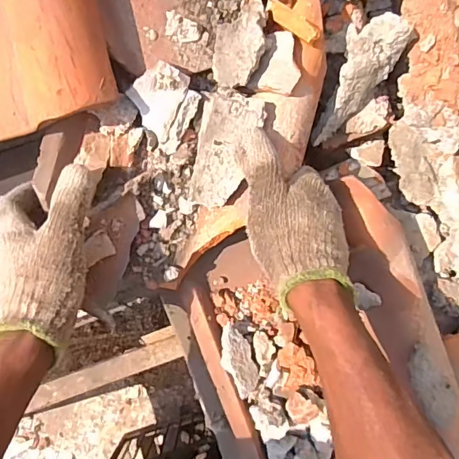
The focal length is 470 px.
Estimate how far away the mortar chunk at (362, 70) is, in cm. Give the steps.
Endpoints: (397, 14), (312, 145)
True size ≈ 15.2 cm
Apparent size = sqrt((397 - 312)^2 + (145 - 14)^2) = 156 px
Depth = focal length * true size / apparent size = 470 * 15.2 / 156 = 45.8 cm
